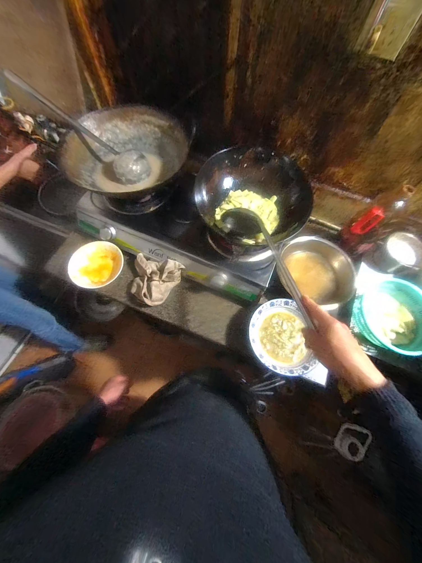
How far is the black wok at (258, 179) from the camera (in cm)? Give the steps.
Opposite edges: (193, 195), (313, 195)
Physical span ~ 38.0 cm
Span in pixels = 313 - 193 = 120 px
Focal length ~ 210 px
Distance = focal length * physical span / span in pixels = 210 * 38.0 / 120 = 66.5 cm
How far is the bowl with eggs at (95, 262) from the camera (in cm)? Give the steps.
Opposite edges: (67, 266), (123, 266)
Physical span ~ 19.3 cm
Span in pixels = 123 - 67 = 56 px
Distance = focal length * physical span / span in pixels = 210 * 19.3 / 56 = 72.4 cm
